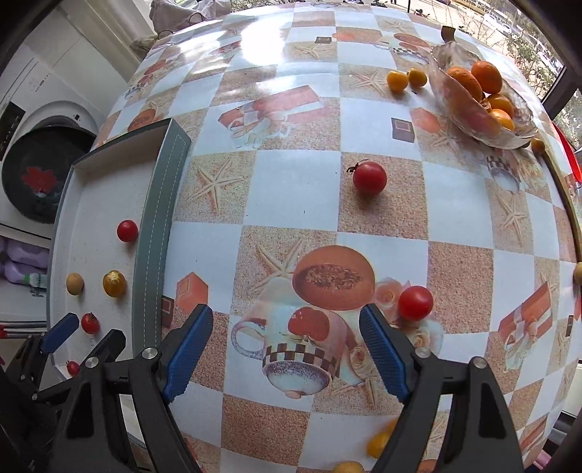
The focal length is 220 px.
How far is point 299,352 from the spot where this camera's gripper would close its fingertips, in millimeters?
32

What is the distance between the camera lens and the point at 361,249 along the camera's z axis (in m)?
0.139

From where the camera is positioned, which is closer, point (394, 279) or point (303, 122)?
point (394, 279)

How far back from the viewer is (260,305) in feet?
0.475

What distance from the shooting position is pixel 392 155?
14.6 cm

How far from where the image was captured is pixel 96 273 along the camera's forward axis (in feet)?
0.578

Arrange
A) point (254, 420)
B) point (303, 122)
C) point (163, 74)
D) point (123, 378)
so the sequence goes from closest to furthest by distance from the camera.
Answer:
point (123, 378), point (254, 420), point (303, 122), point (163, 74)

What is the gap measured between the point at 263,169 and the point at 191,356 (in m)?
0.136

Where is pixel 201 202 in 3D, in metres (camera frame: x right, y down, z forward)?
(-0.068, -0.037, 0.168)

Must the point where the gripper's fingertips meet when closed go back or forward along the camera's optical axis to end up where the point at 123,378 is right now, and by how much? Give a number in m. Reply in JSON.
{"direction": "back", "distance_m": 0.074}

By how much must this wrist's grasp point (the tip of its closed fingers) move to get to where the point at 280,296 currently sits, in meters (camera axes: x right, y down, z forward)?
(-0.005, -0.005, 0.014)

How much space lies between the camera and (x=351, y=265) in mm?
139

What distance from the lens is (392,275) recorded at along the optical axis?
0.132 meters

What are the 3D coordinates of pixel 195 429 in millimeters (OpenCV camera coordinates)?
(-77, 156, 134)

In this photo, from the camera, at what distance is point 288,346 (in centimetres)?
13.6

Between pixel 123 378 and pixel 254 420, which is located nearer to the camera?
pixel 123 378

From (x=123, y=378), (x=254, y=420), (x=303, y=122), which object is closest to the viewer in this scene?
(x=123, y=378)

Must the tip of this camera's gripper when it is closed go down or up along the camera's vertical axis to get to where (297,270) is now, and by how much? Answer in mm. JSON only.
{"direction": "up", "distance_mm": 22}

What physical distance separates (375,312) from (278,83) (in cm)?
21.9

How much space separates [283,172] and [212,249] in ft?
0.254

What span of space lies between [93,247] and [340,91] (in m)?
0.305

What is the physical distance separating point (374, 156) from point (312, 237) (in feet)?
0.257

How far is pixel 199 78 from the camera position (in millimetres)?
208

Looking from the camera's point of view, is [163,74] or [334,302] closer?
[334,302]

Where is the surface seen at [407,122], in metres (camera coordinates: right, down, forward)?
(0.105, -0.108, 0.149)

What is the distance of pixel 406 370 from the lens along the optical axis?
0.062 metres
